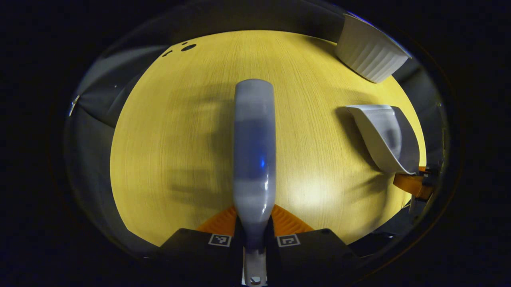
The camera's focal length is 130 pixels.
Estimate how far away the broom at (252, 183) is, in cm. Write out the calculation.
Real size ≈ 3.7 cm
Edges: (233, 183), (275, 183)
Apparent size = 275 - 233 = 42 px
Distance = focal length * real size / apparent size = 130 * 3.7 / 42 = 11.5 cm
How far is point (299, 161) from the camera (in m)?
0.15
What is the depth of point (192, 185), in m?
0.15
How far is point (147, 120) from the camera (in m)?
0.17
